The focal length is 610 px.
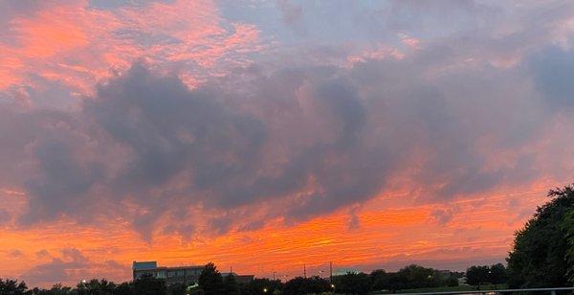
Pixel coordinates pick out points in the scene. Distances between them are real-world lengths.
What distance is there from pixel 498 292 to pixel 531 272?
1700 inches

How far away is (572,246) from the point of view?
3178 centimetres

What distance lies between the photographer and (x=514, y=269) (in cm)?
7762

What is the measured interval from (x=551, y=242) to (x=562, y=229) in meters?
9.57

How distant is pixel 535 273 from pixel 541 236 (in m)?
6.44

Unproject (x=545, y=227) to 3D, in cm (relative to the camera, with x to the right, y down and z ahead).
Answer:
(2090, 645, 4934)

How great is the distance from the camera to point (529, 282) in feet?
186

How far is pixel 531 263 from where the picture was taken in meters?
50.4

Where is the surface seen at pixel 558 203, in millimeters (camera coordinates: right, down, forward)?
(24958, 5150, 56219)

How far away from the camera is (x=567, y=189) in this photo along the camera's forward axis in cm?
5769

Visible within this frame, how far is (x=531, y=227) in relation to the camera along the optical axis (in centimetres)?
5859

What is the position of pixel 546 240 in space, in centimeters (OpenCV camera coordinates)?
(1969, 707, 4631)

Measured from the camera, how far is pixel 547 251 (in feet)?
154

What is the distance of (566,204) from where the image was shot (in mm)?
54969

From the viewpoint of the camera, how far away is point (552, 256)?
147 feet
